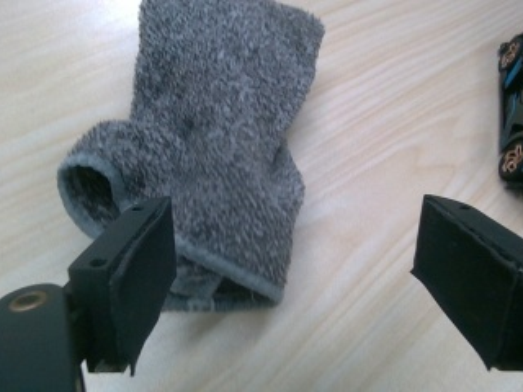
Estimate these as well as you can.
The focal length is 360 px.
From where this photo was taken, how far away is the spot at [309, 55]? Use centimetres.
17.7 cm

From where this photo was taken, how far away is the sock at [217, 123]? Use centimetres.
13.4 cm

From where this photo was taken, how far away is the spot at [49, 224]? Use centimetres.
15.8 cm

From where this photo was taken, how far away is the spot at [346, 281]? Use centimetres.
16.7 cm

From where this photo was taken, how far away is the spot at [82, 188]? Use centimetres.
13.1 cm

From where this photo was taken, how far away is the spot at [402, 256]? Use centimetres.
17.7 cm

